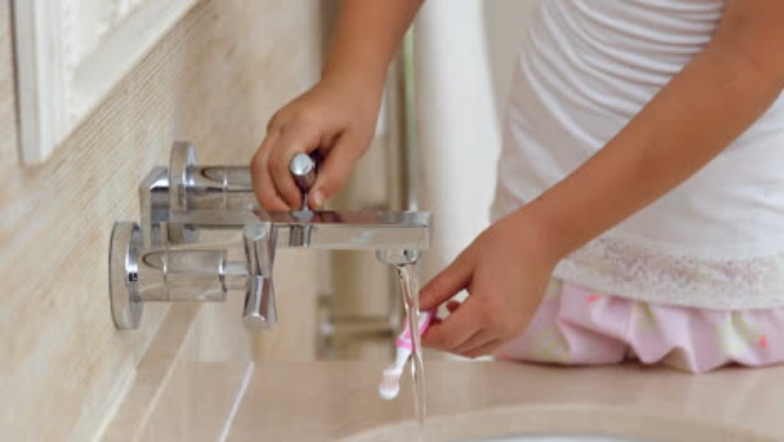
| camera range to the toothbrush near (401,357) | 1.32m |
